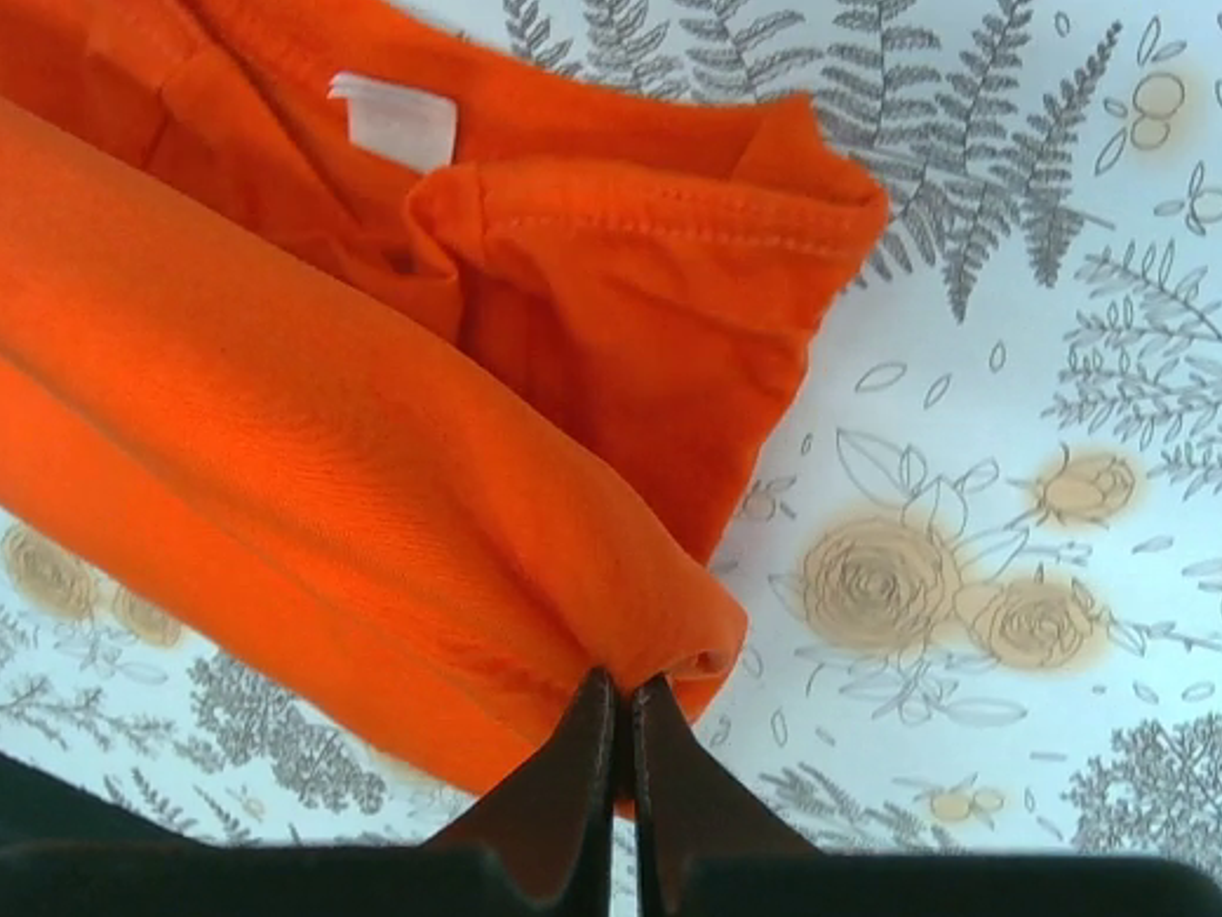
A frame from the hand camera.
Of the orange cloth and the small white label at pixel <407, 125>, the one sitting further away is the small white label.
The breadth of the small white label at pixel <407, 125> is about 15 mm.
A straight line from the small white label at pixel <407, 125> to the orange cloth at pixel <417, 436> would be 101 mm long.
